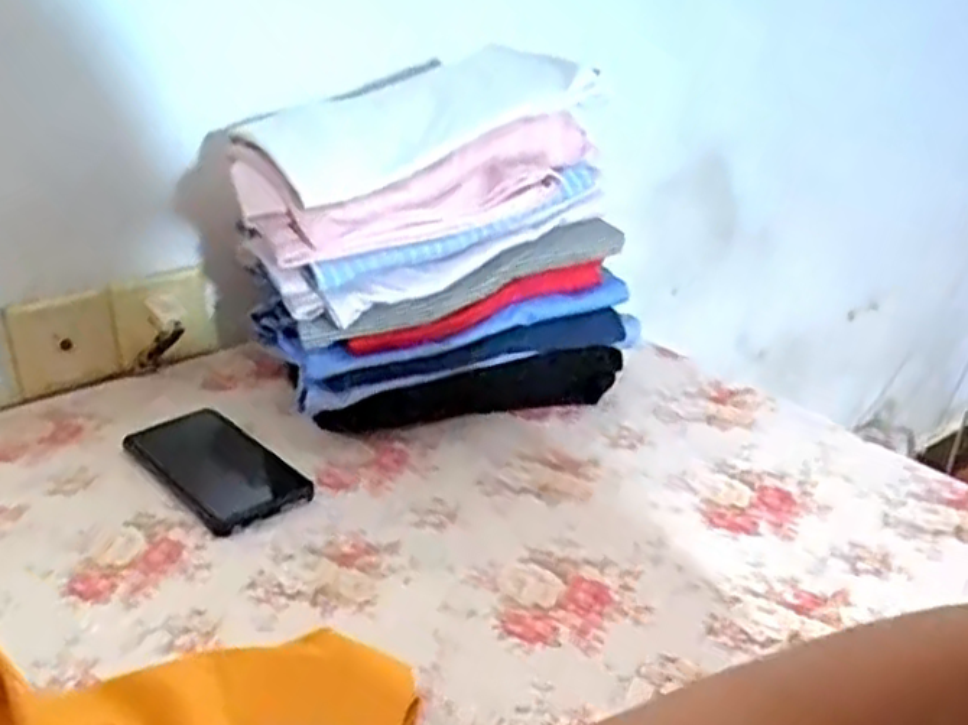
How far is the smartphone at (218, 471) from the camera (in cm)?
70.3
